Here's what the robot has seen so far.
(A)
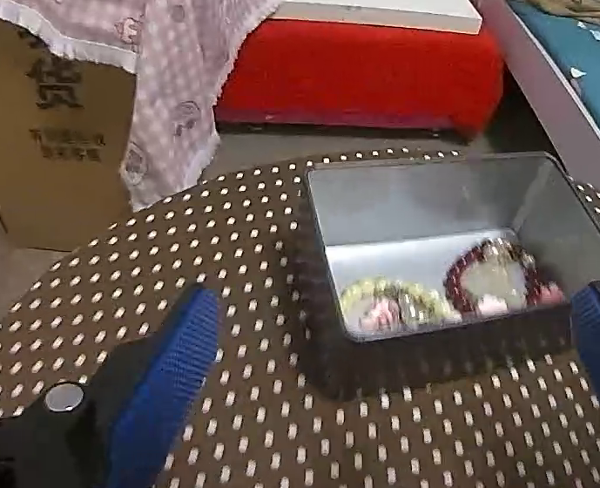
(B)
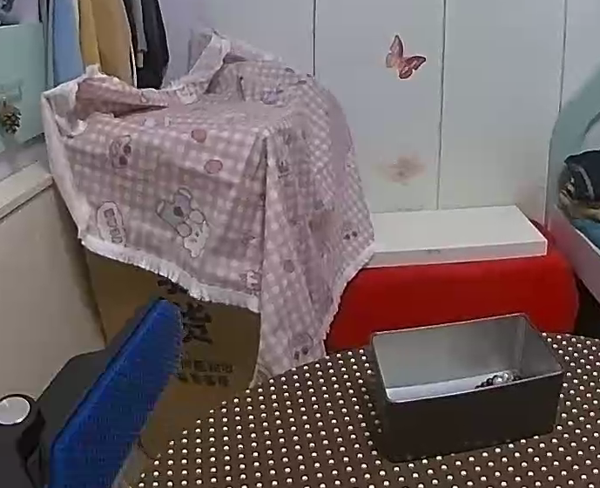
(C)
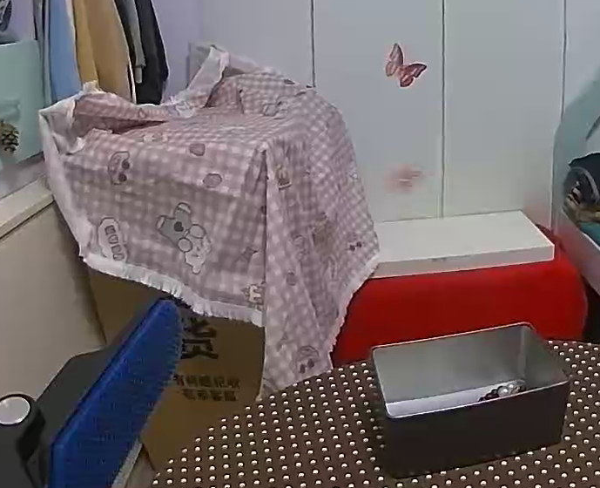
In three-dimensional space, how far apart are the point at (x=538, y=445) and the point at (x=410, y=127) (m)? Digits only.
1.366

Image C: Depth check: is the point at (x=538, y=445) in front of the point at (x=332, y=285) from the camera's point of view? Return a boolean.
true

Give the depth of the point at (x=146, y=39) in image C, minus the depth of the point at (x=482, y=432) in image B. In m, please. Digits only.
0.985

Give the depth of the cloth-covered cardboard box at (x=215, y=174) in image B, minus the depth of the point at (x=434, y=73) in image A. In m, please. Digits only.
-0.342

